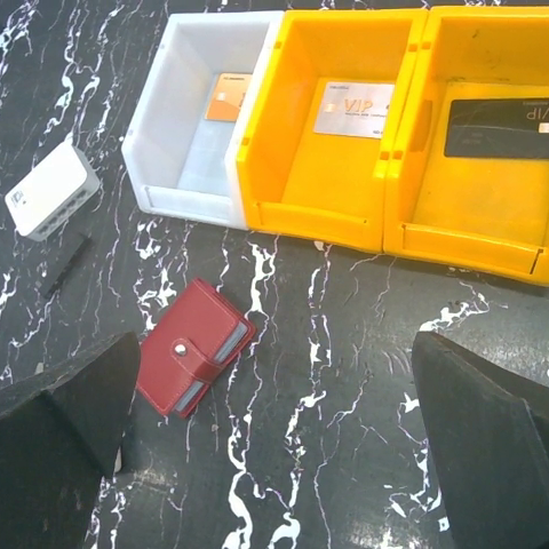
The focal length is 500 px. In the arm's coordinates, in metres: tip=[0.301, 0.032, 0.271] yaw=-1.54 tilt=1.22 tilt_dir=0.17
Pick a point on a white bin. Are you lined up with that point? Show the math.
White bin: pixel (184, 69)
Spot straight below the gripper: (400, 403)
Gap right in the picture ≈ -0.168 m
Gap up in the picture ≈ 0.317 m
Picture right, in the arm's axes = (cos(yaw), sin(yaw)) = (cos(-1.54), sin(-1.54)) = (0.031, -1.000)
Picture up, in the arm's axes = (-sin(yaw), cos(yaw)) = (1.000, 0.031)
Move = gap right × picture right + gap up × picture up = -0.168 × (0.031, -1.000) + 0.317 × (1.000, 0.031) = (0.312, 0.178) m
Goal = tip + move = (0.301, 0.032) + (0.312, 0.178) = (0.613, 0.210) m
Length of the move = √(0.312² + 0.178²) = 0.359 m
Lined up (within 0.02 m)? 0.359 ≥ 0.02, so no
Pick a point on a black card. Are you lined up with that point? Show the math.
Black card: pixel (504, 126)
Spot straight below the gripper: (400, 403)
Gap right in the picture ≈ 0.105 m
Gap up in the picture ≈ 0.212 m
Picture right, in the arm's axes = (cos(yaw), sin(yaw)) = (cos(-1.54), sin(-1.54)) = (0.031, -1.000)
Picture up, in the arm's axes = (-sin(yaw), cos(yaw)) = (1.000, 0.031)
Move = gap right × picture right + gap up × picture up = 0.105 × (0.031, -1.000) + 0.212 × (1.000, 0.031) = (0.215, -0.098) m
Goal = tip + move = (0.301, 0.032) + (0.215, -0.098) = (0.516, -0.066) m
Length of the move = √(0.215² + (-0.098)²) = 0.236 m
Lined up (within 0.02 m)? 0.236 ≥ 0.02, so no
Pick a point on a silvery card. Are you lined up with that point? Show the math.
Silvery card: pixel (352, 111)
Spot straight below the gripper: (400, 403)
Gap right in the picture ≈ -0.017 m
Gap up in the picture ≈ 0.258 m
Picture right, in the arm's axes = (cos(yaw), sin(yaw)) = (cos(-1.54), sin(-1.54)) = (0.031, -1.000)
Picture up, in the arm's axes = (-sin(yaw), cos(yaw)) = (1.000, 0.031)
Move = gap right × picture right + gap up × picture up = -0.017 × (0.031, -1.000) + 0.258 × (1.000, 0.031) = (0.257, 0.025) m
Goal = tip + move = (0.301, 0.032) + (0.257, 0.025) = (0.558, 0.057) m
Length of the move = √(0.257² + 0.025²) = 0.258 m
Lined up (within 0.02 m)? 0.258 ≥ 0.02, so no
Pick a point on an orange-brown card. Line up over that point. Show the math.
Orange-brown card: pixel (228, 97)
Spot straight below the gripper: (400, 403)
Gap right in the picture ≈ -0.144 m
Gap up in the picture ≈ 0.310 m
Picture right, in the arm's axes = (cos(yaw), sin(yaw)) = (cos(-1.54), sin(-1.54)) = (0.031, -1.000)
Picture up, in the arm's axes = (-sin(yaw), cos(yaw)) = (1.000, 0.031)
Move = gap right × picture right + gap up × picture up = -0.144 × (0.031, -1.000) + 0.310 × (1.000, 0.031) = (0.306, 0.154) m
Goal = tip + move = (0.301, 0.032) + (0.306, 0.154) = (0.607, 0.186) m
Length of the move = √(0.306² + 0.154²) = 0.343 m
Lined up to begin with (within 0.02 m)? 0.343 ≥ 0.02, so no
